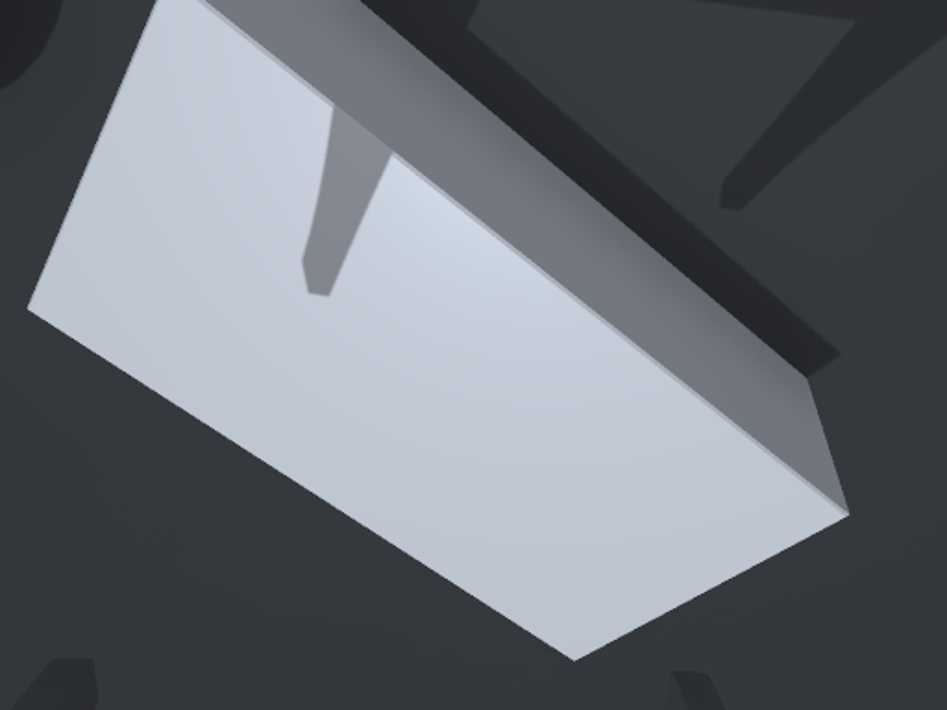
Tell me which way, left or right, the TCP should go for the point at (901, 496). Answer: right
how far to the box at (428, 322) from the fingertips
A rough figure will do. Say it as you would aloud. Answer: nine centimetres
How far is the point at (805, 614) in front of your fingers, counting only the gripper's forward direction? A rough figure will do. Say it as you would aloud. Answer: seventeen centimetres
What's the tool-frame vertical offset between the gripper's line and the point at (772, 193)? A rough figure will do. Say it as you would aloud. Answer: up by seven centimetres
From the jaws, how far left or right is the point at (772, 193)? A rough figure will do. Say it as you would aloud. Answer: right by eleven centimetres
Would moving the gripper 27 centimetres in its pointing direction leave it still before the point at (772, 193)? (Y/N) Answer: N
Is the point at (805, 614) leftwards compared to the claw? (Y/N) Answer: N
With 20 centimetres more along my pointing direction, would I still be short of the point at (901, 496)? (Y/N) Answer: N
